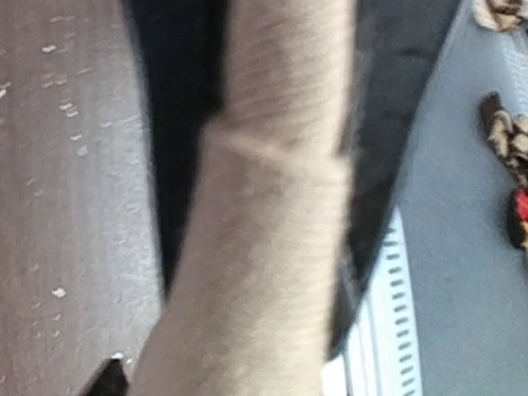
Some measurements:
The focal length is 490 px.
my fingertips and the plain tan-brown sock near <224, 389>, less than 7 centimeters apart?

yep

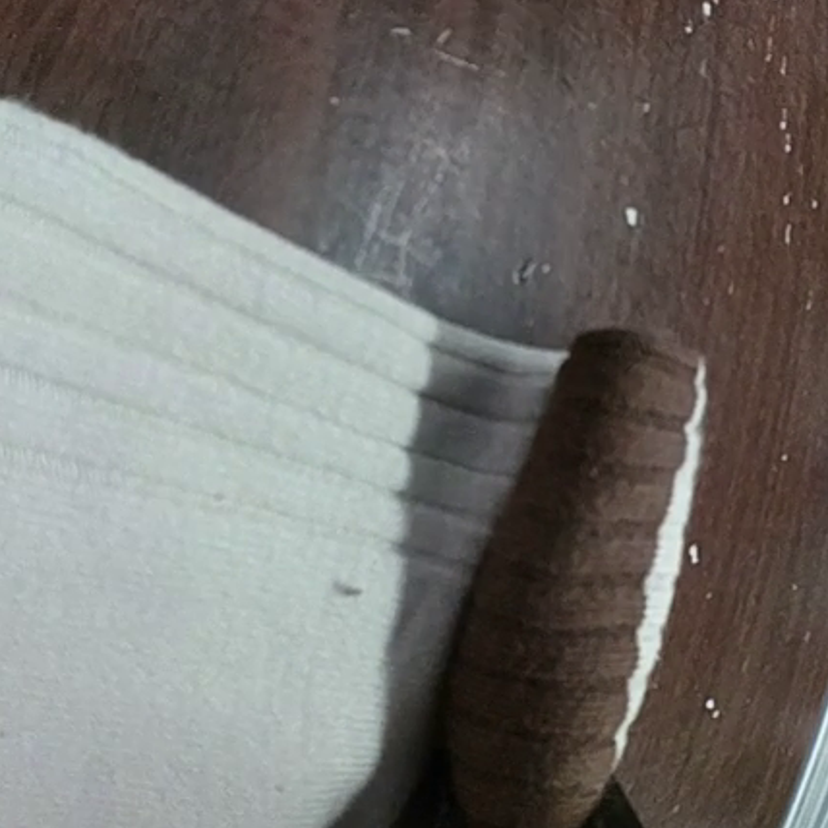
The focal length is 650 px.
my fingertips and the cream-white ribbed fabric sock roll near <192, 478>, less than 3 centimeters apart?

nope

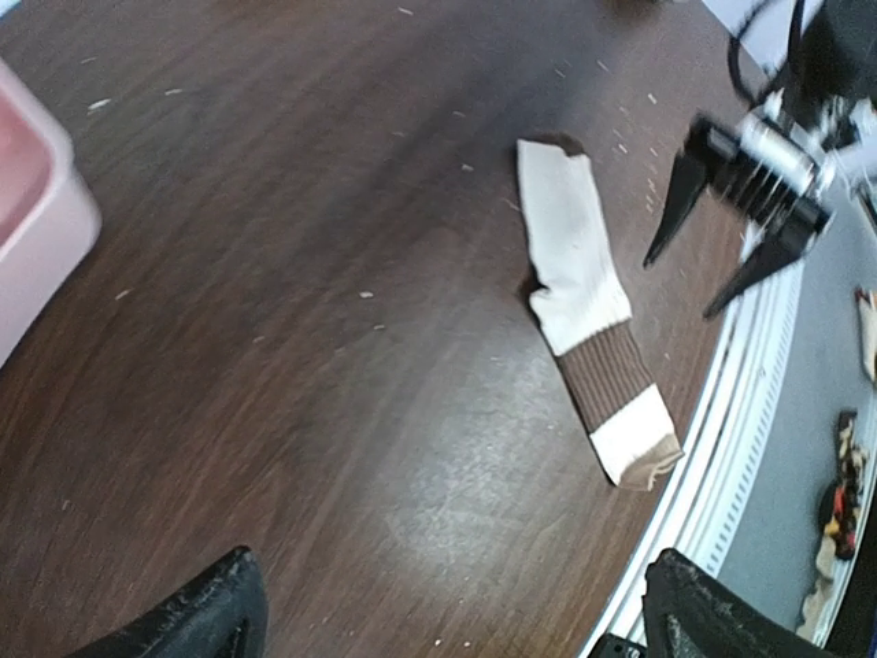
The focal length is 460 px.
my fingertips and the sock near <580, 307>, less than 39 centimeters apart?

yep

